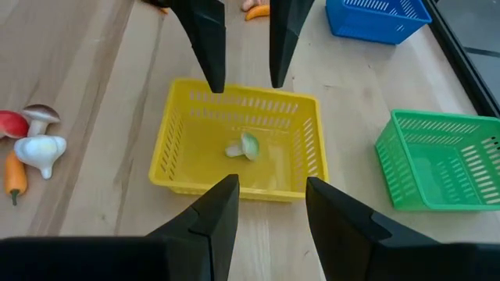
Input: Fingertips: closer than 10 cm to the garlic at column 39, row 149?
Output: No
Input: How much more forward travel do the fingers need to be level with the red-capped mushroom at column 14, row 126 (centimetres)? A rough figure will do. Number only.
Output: 13
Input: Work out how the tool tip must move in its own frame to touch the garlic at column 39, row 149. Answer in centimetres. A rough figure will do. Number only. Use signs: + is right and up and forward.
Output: -19, -3, 11
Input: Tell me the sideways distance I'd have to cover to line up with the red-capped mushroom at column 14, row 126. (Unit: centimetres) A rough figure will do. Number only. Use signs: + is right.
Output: -23
